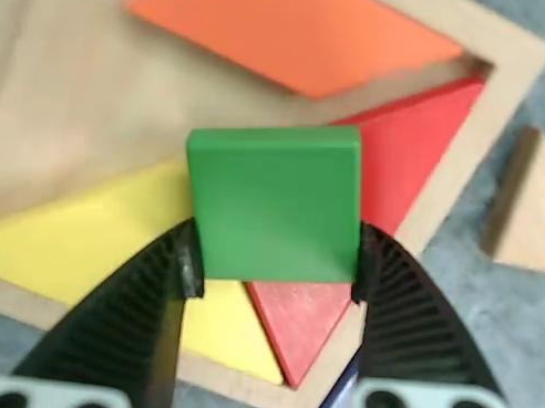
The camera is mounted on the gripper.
[request] Pretend the robot grabs the yellow triangle at (79, 238) and brings it to the red triangle at (412, 139). Does the gripper carry it left or right in the frame?
[reply] right
[request] In the camera's frame, what displacement brings the orange parallelogram at (294, 23) to where the yellow triangle at (79, 238) is? Give left/right, up/down and forward/back. Report lengths in mm.
[reply] left 52, down 49, forward 16
[request] To reach the green square at (275, 200), which way would the yellow triangle at (79, 238) need to slide across the image, right or left?
[reply] right
